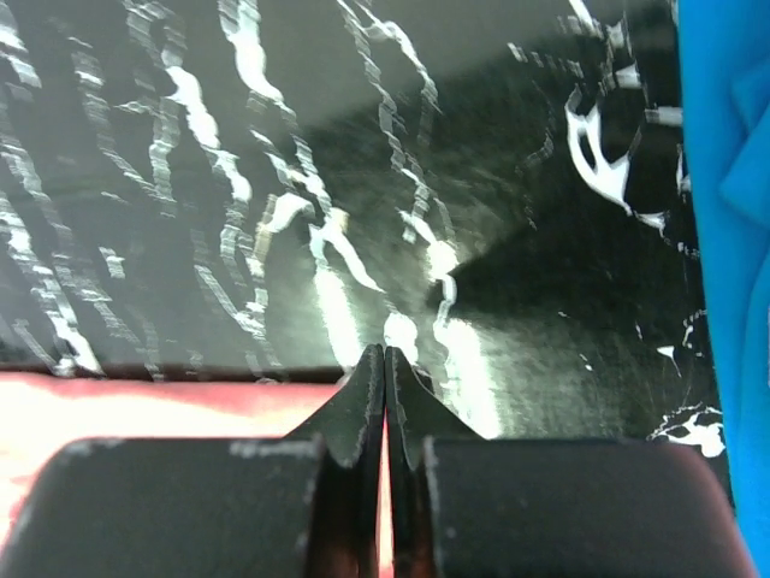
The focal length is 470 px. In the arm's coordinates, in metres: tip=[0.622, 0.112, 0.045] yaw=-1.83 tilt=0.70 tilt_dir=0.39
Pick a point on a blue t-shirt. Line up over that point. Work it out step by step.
Blue t-shirt: at (723, 35)
Where the gripper would land: (415, 328)
Gap right in the image ≈ 0.075 m
Gap up in the image ≈ 0.086 m
Image right, in the arm's axes = (cos(yaw), sin(yaw)) = (cos(-1.83), sin(-1.83)) = (-0.256, -0.967)
Image up, in the arm's axes = (-sin(yaw), cos(yaw)) = (0.967, -0.256)
Move = gap right * image right + gap up * image up = 0.075 * (-0.256, -0.967) + 0.086 * (0.967, -0.256) = (0.064, -0.095) m
Target = tip + move = (0.622, 0.112) + (0.064, -0.095) = (0.686, 0.017) m
Distance to move = sqrt(0.064^2 + (-0.095)^2) = 0.115 m
Lined up before moving (within 0.02 m)? 0.115 >= 0.02, so no
